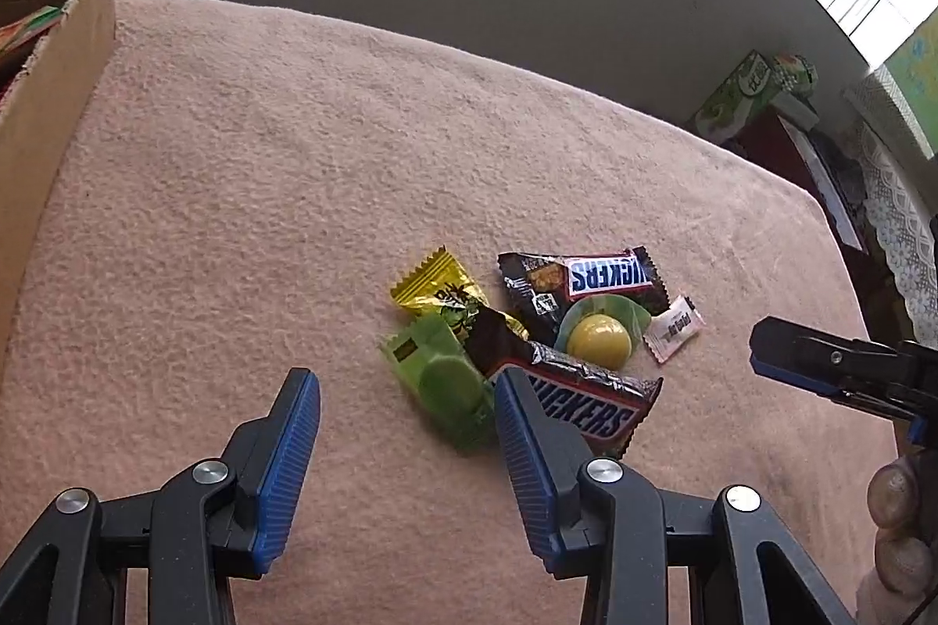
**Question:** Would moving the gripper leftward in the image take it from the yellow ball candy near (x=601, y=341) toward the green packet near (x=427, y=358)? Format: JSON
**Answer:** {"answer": "yes"}

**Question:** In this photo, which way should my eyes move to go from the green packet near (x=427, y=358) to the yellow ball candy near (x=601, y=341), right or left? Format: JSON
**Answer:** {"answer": "right"}

